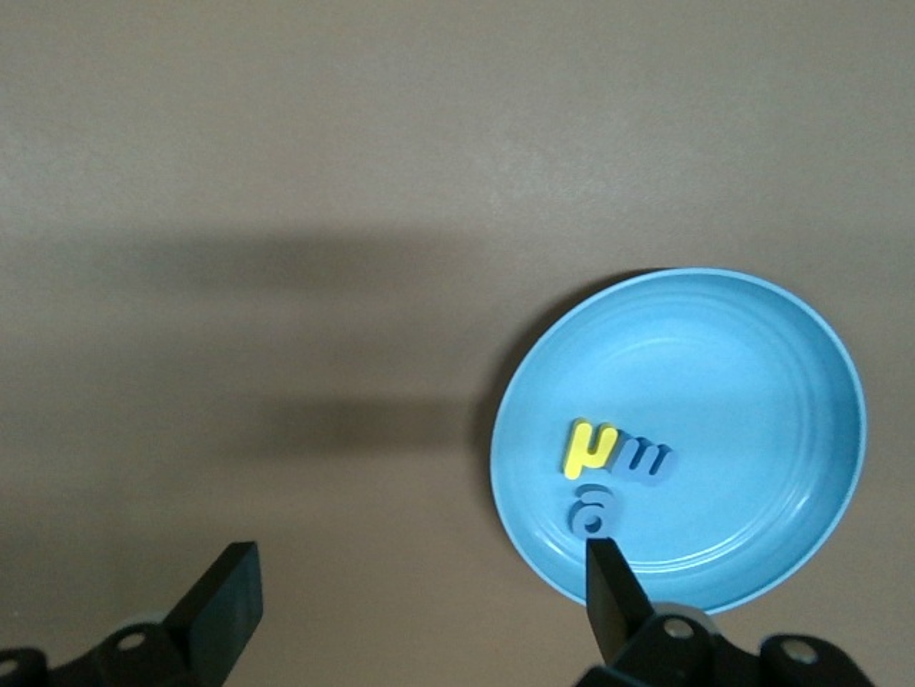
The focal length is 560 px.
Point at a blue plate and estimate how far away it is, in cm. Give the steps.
Pixel: (744, 372)
Opposite edges: (493, 424), (863, 452)
Apparent size = sqrt((863 - 493)**2 + (452 - 424)**2) = 371 px
True size ~ 19.4 cm
Depth = focal length * true size / apparent size = 560 * 19.4 / 371 = 29.3 cm
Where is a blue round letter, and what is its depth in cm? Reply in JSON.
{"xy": [594, 510], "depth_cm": 30.8}
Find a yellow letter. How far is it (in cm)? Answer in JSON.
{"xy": [586, 448], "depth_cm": 30.3}
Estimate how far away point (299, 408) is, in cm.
30.1
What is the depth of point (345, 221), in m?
0.280
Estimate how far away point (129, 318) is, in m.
0.288
